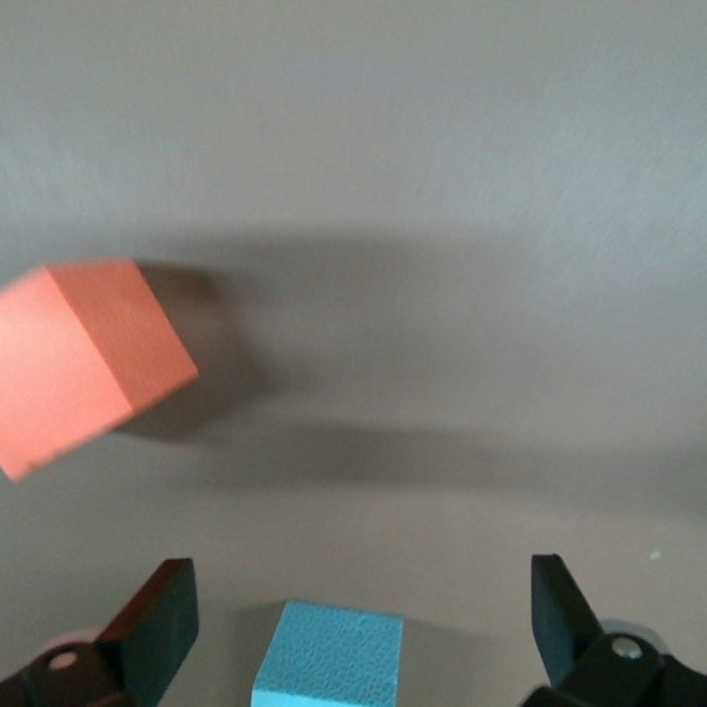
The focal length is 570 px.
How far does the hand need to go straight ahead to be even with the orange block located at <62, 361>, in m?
0.05 m
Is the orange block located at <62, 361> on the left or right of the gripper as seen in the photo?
left
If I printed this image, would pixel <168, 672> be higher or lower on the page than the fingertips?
lower
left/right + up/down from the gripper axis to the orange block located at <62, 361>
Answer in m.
0.11 m left, 0.05 m up
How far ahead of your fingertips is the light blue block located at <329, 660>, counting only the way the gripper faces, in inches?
3 in
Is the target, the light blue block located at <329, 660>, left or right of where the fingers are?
left
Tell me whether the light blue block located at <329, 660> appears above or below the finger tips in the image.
below
